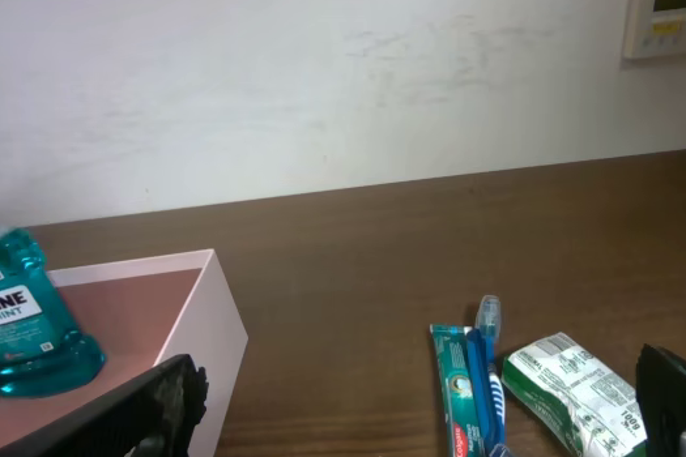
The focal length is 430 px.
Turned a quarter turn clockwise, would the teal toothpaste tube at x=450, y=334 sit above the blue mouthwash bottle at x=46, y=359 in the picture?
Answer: No.
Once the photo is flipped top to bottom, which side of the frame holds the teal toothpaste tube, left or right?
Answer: Right.
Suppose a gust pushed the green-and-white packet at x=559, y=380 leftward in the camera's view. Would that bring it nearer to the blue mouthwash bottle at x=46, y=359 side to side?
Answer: Yes.
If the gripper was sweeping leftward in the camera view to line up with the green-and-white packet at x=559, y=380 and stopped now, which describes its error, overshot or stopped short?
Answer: Overshot.
